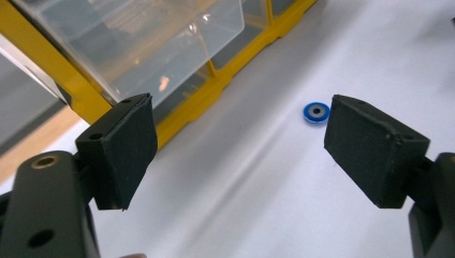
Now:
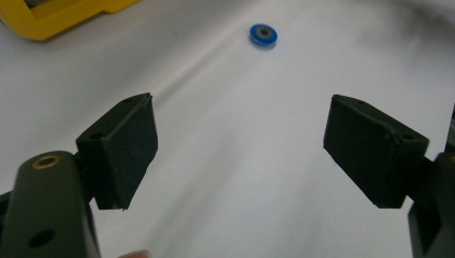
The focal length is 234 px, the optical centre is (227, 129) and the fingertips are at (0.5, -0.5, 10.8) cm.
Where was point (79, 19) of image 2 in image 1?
[173, 134]
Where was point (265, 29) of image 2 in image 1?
[317, 107]
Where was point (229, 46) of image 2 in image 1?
[285, 131]
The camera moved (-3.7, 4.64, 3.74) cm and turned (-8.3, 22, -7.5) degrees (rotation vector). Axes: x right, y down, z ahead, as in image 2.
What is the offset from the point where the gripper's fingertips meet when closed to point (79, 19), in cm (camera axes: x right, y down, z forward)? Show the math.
In image 1: (173, 134)
Lens distortion: small
Without the rotation = (173, 134) rotated by (8.3, -22, 7.5) degrees = (64, 82)
Disparity in y = 82 - 19 = 63 px
Pixels from centre = 82 - 129 = -47 px
Depth = (focal length · move down - pixels from centre · move ahead) / disparity = (234 · 4.64 - (-47) · 3.74) / 63 = (1085.76 - (-175.78)) / 63 = 1261.54 / 63 = 20.0 cm
Right of the camera ≈ -12.8 cm
Down from the camera ≈ -9.5 cm
Offset = (right, down, depth) - fingertips = (-12.8, -9.5, 20.0) - (0.5, -0.5, 10.8) = (-13.3, -9.0, 9.2) cm
Is that point where the fingertips would close? no
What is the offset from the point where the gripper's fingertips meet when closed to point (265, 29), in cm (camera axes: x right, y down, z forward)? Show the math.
In image 1: (317, 107)
Lens distortion: small
Without the rotation = (317, 107) rotated by (8.3, -22, 7.5) degrees = (228, 80)
Disparity in y = 80 - 29 = 51 px
Pixels from centre = 80 - 129 = -49 px
Depth = (focal length · move down - pixels from centre · move ahead) / disparity = (234 · 4.64 - (-49) · 3.74) / 51 = (1085.76 - (-183.26)) / 51 = 1269.02 / 51 = 24.9 cm
Right of the camera = (x - centre x) · depth / focal length = (265 - 227) · 24.9 / 234 = 4.0 cm
Down from the camera = (y - centre y) · depth / focal length = (29 - 129) · 24.9 / 234 = -10.6 cm
Offset = (right, down, depth) - fingertips = (4.0, -10.6, 24.9) - (0.5, -0.5, 10.8) = (3.5, -10.1, 14.1) cm
Is that point where the fingertips would close? no
